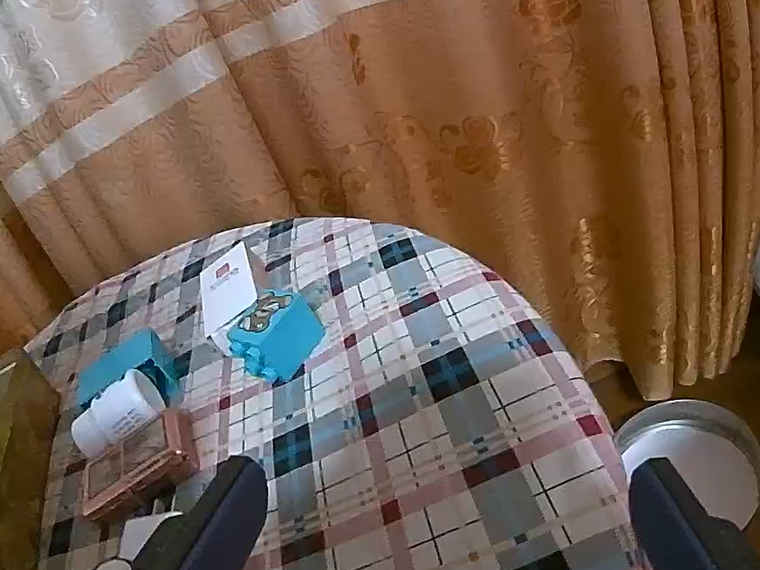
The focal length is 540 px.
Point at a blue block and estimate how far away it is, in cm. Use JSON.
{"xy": [282, 328], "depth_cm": 27.3}
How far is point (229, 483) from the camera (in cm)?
9.6
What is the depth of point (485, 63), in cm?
51.6
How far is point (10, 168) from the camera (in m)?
0.400
